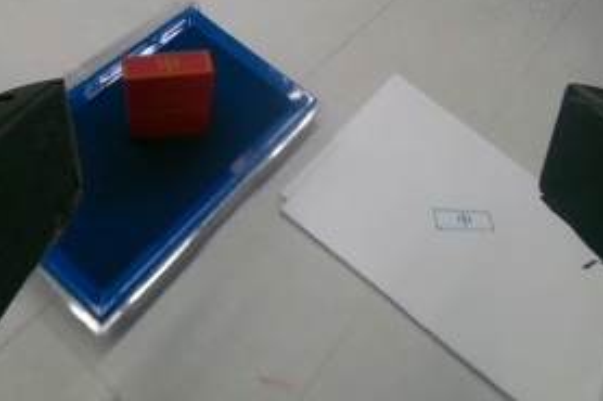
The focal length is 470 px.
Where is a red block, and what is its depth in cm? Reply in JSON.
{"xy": [168, 79], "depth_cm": 17.0}
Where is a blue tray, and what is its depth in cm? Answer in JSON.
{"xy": [163, 185], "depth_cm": 19.1}
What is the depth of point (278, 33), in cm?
26.6
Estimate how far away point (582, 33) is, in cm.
32.1
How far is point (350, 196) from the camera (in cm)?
21.9
